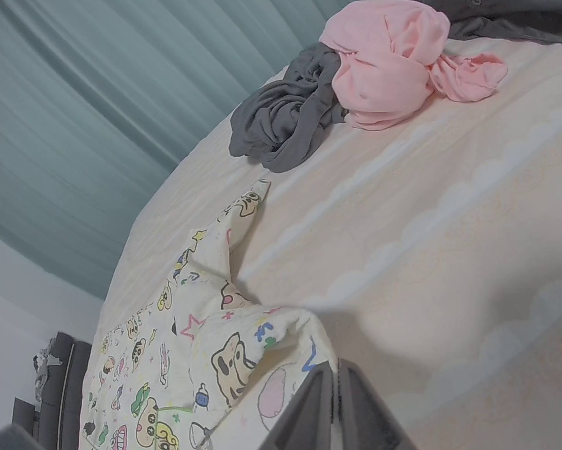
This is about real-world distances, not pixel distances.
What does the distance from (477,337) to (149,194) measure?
71.26 inches

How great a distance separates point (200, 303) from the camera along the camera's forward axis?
181 millimetres

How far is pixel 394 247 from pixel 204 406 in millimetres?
157

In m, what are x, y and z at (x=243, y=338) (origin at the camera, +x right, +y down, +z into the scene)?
(-0.022, 0.060, 0.118)

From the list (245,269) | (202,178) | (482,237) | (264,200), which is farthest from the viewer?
(202,178)

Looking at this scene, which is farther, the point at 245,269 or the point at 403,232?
the point at 245,269

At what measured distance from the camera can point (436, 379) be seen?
7.4 cm

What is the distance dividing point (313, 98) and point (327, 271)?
0.206 m

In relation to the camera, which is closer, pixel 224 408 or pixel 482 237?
pixel 482 237

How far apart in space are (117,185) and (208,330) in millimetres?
1745

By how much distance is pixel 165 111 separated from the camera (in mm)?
1273

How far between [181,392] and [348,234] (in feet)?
0.674

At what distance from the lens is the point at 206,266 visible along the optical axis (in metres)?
0.224

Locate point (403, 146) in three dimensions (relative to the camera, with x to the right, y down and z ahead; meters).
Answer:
(0.098, -0.067, 0.169)

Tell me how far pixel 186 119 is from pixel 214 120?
0.167m

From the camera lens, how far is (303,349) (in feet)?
0.336

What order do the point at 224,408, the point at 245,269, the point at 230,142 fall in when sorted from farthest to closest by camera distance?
the point at 230,142, the point at 245,269, the point at 224,408

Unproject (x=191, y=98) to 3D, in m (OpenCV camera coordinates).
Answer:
(-0.533, -0.724, 1.260)

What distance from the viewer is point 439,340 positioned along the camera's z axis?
0.270 ft

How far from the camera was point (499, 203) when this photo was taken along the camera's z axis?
0.303ft

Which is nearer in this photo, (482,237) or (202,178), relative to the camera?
(482,237)

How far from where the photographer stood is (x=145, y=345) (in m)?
0.294

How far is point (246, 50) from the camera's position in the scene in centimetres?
115.4
